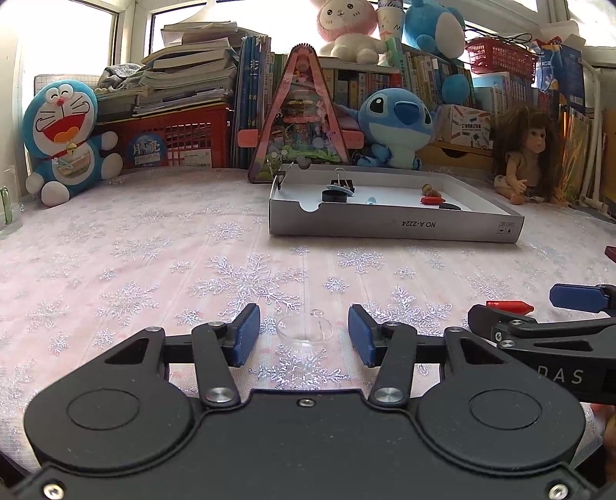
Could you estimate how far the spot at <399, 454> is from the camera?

1.6 inches

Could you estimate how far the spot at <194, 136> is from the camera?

20.8 inches

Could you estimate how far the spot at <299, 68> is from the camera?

16.4 inches

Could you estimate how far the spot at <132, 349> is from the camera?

3.1 inches

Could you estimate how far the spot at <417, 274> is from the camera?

8.6 inches

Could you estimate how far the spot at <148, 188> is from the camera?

16.7 inches

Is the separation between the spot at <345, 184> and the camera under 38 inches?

yes

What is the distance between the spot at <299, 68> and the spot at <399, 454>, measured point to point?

19.6 inches

